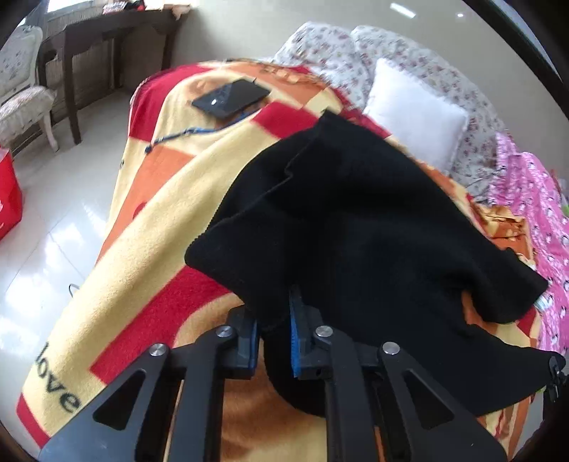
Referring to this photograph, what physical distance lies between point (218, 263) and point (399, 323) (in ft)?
0.471

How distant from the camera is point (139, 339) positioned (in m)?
0.106

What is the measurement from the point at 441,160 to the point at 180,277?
2.620ft

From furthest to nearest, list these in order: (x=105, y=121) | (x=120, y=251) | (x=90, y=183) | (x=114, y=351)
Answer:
1. (x=105, y=121)
2. (x=90, y=183)
3. (x=120, y=251)
4. (x=114, y=351)

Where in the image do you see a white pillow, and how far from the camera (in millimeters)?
[416, 114], 526 millimeters

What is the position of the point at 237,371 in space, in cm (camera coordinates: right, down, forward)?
(-1.3, 4.9, 6.6)

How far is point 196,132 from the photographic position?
0.325 metres

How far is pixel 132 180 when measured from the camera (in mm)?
346

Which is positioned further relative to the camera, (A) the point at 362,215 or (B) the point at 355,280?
(A) the point at 362,215

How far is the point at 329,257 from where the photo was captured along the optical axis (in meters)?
0.158

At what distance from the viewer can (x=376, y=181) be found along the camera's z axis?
0.189 meters

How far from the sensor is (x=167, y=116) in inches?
13.26

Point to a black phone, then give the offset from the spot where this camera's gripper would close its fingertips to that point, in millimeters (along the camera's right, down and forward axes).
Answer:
[231, 96], offset (-74, -278, 203)

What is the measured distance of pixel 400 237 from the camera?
0.590 ft

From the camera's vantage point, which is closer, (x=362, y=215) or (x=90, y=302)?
(x=90, y=302)

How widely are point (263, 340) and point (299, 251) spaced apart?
0.067 m

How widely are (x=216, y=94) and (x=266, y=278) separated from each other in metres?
0.359

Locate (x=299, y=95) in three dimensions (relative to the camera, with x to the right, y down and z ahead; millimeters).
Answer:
(67, -354, 482)

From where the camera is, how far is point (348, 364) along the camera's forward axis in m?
0.059

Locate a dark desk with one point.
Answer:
[106, 25]
